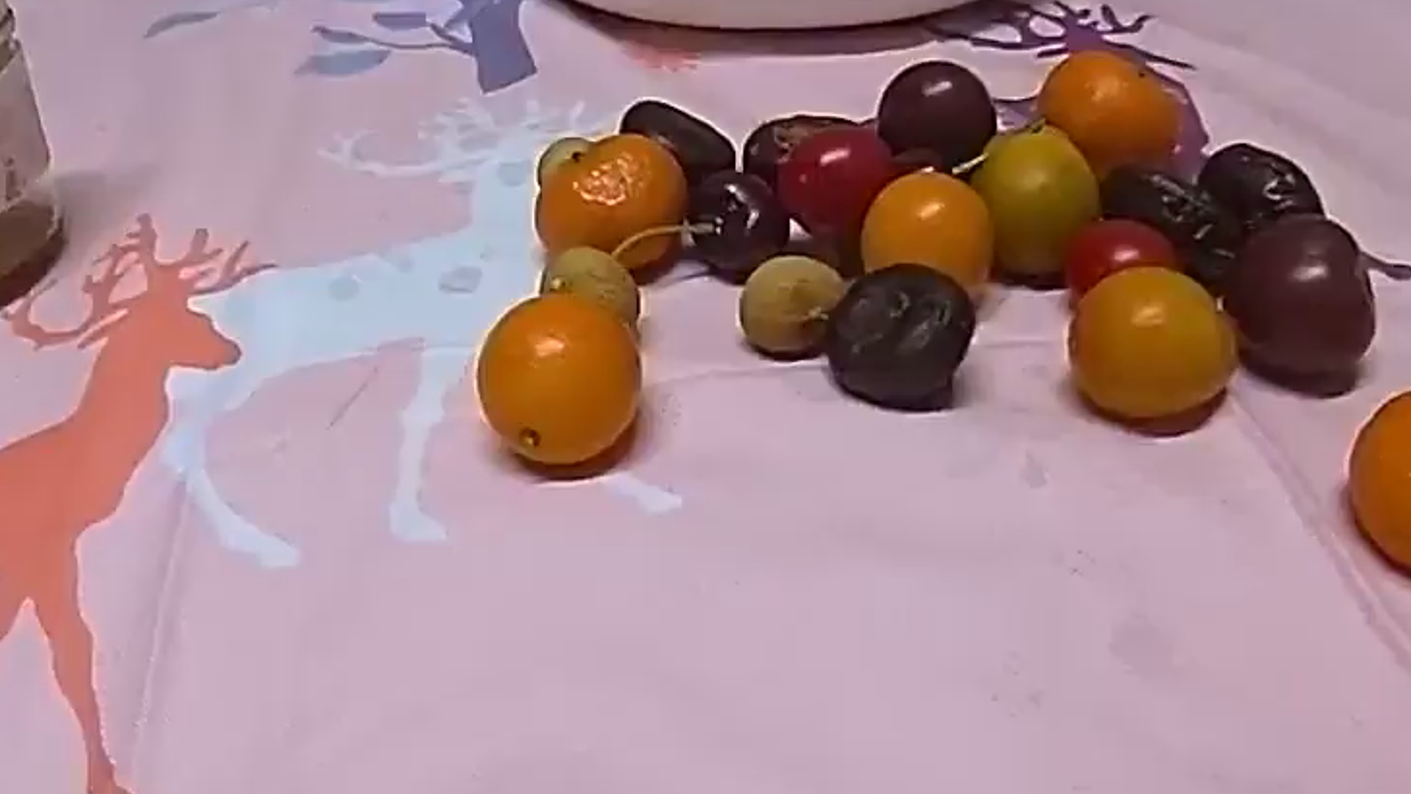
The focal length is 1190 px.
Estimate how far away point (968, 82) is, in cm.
34.0
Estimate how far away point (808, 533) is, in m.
0.249
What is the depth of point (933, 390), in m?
0.278
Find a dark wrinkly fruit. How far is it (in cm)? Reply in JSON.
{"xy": [897, 332], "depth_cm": 26.6}
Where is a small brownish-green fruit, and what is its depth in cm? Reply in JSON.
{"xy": [790, 297], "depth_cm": 28.5}
